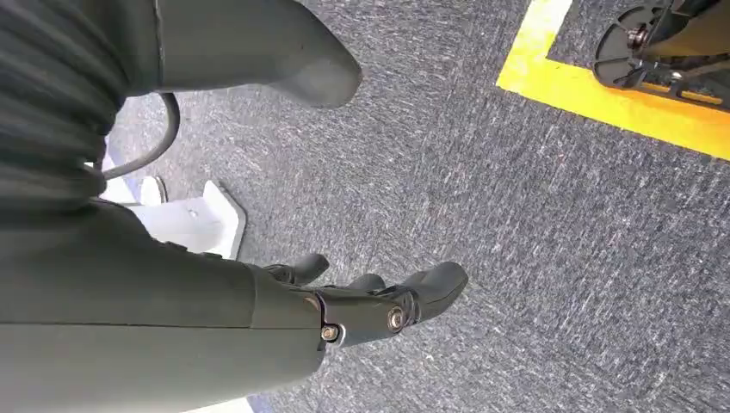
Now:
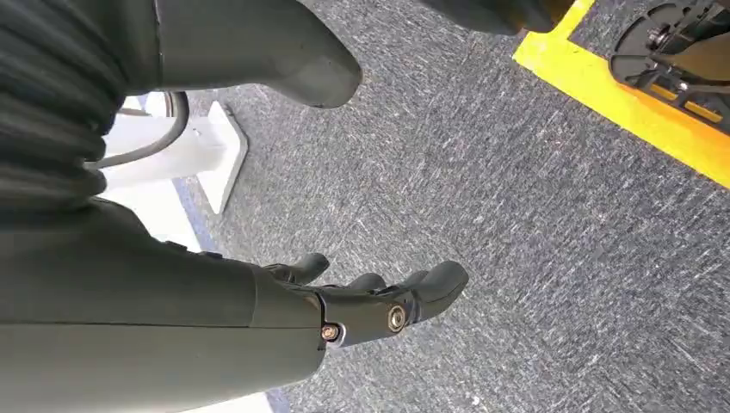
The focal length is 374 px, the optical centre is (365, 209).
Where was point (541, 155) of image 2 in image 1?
[547, 171]
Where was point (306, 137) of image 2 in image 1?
[303, 199]
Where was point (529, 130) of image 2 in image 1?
[529, 149]
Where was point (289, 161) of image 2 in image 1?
[290, 225]
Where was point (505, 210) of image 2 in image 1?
[523, 233]
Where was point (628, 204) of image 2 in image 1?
[650, 202]
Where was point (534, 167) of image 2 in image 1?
[542, 184]
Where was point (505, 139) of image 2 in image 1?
[506, 163]
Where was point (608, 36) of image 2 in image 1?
[585, 48]
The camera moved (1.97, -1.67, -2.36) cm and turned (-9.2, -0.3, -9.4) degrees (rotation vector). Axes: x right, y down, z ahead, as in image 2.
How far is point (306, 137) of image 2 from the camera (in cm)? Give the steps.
Match in image 1: (303, 199)
Lens distortion: small
Corrected for the turn = (303, 199) rotated by (9.2, 0.3, 9.4) degrees = (311, 128)
Parallax in y = 128 − 137 = -9 px, too small to triangulate
Depth ≈ 96.8 cm
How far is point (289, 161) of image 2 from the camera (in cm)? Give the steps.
Match in image 1: (290, 225)
Lens distortion: small
Corrected for the turn = (290, 225) rotated by (9.2, 0.3, 9.4) degrees = (295, 153)
Parallax in y = 153 − 161 = -8 px, too small to triangulate
Depth ≈ 102.2 cm
